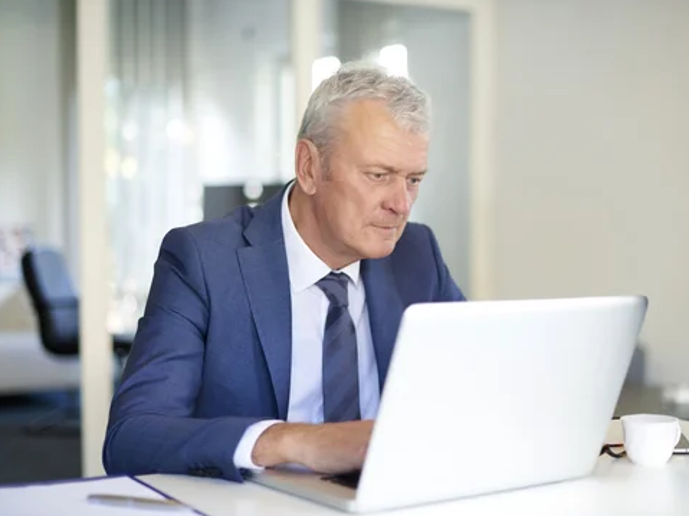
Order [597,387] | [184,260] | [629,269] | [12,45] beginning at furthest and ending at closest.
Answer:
[12,45] > [629,269] > [184,260] > [597,387]

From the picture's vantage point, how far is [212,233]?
2175mm

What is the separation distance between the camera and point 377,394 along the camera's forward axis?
225 centimetres

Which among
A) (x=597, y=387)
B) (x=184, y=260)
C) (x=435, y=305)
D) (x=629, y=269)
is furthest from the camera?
(x=629, y=269)

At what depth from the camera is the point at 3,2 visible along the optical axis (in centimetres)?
597

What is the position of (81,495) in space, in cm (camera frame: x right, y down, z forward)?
(-33, 30, 146)

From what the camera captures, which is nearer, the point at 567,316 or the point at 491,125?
the point at 567,316

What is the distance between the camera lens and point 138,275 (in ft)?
15.1

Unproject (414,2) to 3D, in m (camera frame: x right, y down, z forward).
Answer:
(0.32, -1.16, 5.20)

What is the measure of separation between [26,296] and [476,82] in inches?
113

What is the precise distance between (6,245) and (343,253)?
15.1 ft

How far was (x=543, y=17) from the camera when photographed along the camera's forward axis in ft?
17.0

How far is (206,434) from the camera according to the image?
5.37 ft

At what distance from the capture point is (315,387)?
7.14 feet

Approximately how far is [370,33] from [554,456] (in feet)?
12.4

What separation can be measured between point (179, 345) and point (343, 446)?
1.84 ft

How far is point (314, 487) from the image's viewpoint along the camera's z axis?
147 cm

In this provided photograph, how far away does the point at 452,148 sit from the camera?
5371mm

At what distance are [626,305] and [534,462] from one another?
0.25 metres

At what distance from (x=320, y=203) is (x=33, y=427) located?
173 inches

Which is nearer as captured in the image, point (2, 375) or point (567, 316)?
point (567, 316)

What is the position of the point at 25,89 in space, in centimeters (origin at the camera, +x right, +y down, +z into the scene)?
(-172, -90, 621)

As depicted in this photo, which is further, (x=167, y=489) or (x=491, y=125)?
(x=491, y=125)
